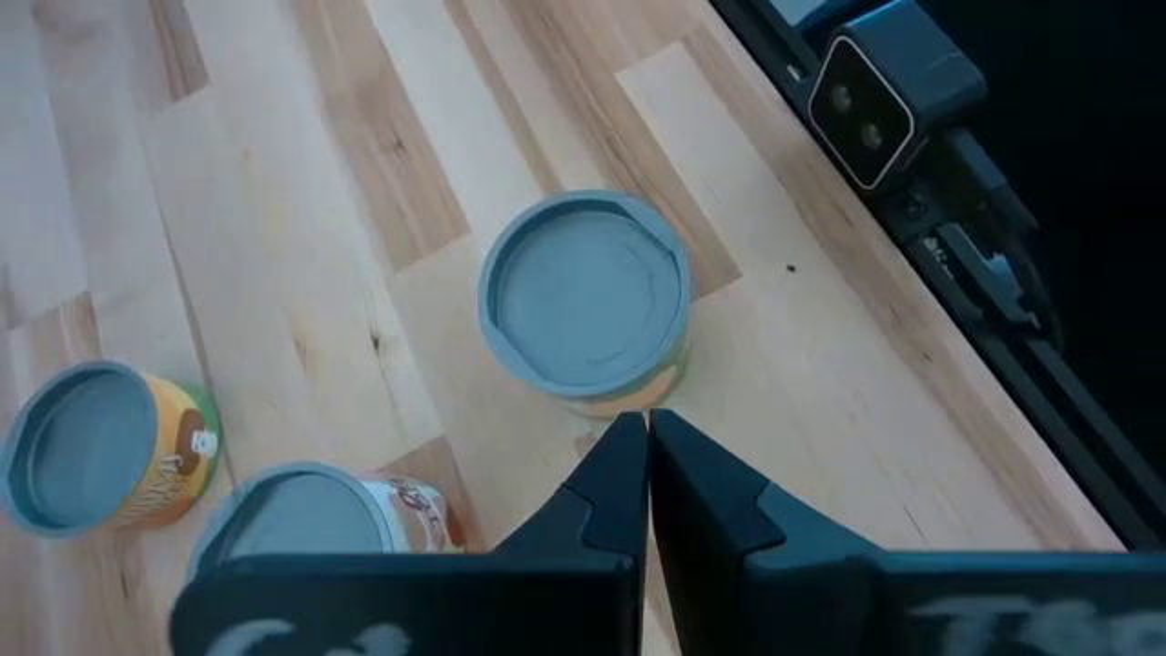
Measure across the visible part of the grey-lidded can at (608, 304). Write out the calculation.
True span ~ 6.2 cm
Endpoints: (480, 304), (689, 304)
Span in the image = 689 - 480 = 209 px
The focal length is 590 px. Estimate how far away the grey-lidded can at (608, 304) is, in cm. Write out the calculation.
Distance = focal length * true span / span in the image = 590 * 6.2 / 209 = 17.5 cm
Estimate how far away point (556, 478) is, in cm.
21.8
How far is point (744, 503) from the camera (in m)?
0.07
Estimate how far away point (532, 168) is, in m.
0.26
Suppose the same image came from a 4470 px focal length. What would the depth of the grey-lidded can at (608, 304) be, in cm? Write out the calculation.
Distance = focal length * true span / span in the image = 4470 * 6.2 / 209 = 132.6 cm
